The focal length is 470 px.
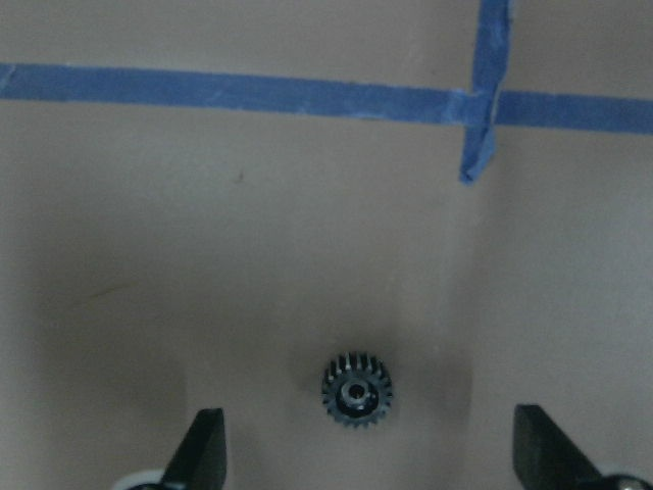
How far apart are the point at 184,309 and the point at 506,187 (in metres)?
0.11

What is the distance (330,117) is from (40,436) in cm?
14.1

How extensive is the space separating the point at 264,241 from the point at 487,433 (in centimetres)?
9.8

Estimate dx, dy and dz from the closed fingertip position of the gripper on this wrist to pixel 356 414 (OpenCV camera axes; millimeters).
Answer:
(-4, -4, -10)

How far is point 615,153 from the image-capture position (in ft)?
0.46

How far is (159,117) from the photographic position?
0.455 feet

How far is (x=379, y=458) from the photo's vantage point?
160 mm

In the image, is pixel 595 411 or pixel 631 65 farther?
pixel 595 411

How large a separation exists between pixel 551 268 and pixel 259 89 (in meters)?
0.10

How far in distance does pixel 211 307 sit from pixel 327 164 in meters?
0.06

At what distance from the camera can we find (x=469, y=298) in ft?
0.49

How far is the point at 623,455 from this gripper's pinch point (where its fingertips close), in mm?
89

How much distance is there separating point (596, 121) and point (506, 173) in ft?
0.10

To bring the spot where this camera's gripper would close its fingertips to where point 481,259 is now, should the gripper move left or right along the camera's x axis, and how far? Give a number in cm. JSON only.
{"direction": "right", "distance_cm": 3.5}

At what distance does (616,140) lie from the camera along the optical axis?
14.1 centimetres

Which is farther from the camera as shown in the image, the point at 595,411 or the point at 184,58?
the point at 595,411

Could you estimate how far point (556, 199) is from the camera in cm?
14.4

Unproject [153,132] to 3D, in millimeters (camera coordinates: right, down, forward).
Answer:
(-52, -34, 139)

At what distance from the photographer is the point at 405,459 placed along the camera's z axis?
16.0 centimetres

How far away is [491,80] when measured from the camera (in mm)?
137

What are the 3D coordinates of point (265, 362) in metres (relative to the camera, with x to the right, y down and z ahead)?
(-0.020, 0.037, 0.153)

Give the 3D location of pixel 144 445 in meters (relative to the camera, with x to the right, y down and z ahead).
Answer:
(-0.062, 0.066, 0.158)

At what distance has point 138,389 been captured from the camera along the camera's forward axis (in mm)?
154

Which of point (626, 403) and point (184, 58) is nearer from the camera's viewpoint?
point (184, 58)
